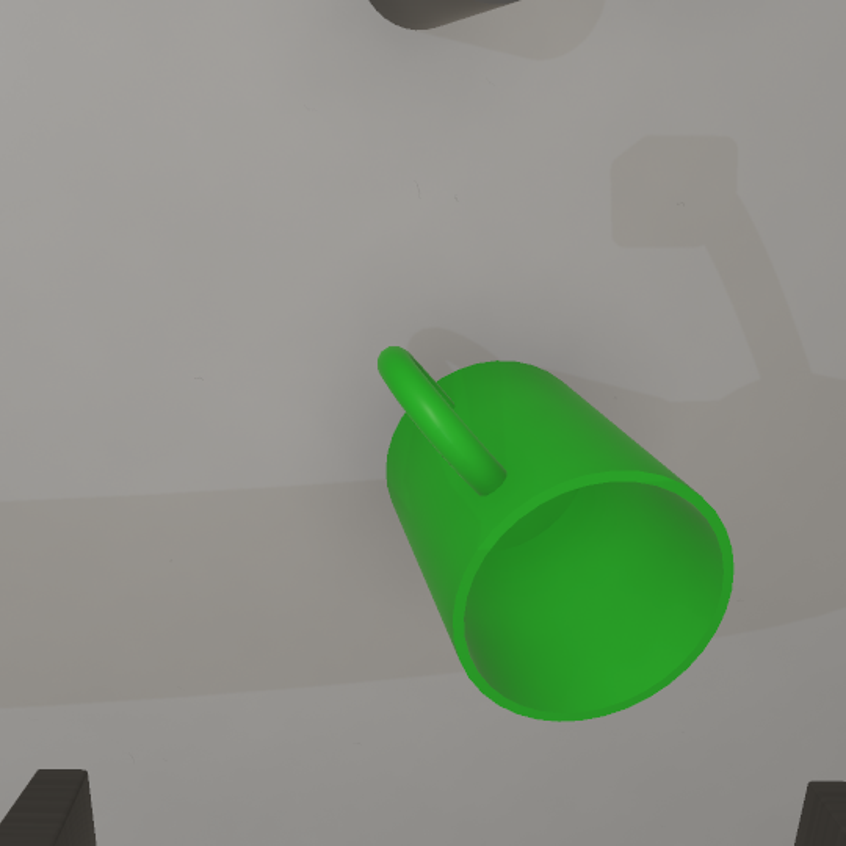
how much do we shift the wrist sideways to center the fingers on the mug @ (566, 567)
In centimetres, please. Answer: right 6.1
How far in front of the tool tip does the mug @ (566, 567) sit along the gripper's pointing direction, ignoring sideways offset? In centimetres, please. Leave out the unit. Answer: 17.7
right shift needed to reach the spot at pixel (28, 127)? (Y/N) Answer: N
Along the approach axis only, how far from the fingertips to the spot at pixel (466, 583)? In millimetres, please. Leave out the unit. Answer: 104
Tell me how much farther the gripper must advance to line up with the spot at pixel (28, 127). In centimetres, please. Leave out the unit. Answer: 16.7
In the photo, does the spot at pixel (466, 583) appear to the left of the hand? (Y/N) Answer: N
